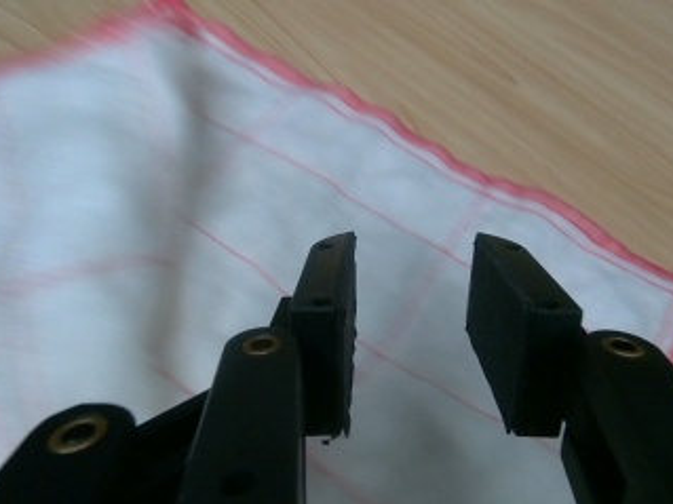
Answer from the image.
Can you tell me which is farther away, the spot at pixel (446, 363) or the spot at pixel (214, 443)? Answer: spot at pixel (446, 363)
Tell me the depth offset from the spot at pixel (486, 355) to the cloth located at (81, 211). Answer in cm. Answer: 8.0
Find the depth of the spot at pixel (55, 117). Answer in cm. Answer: 19.0
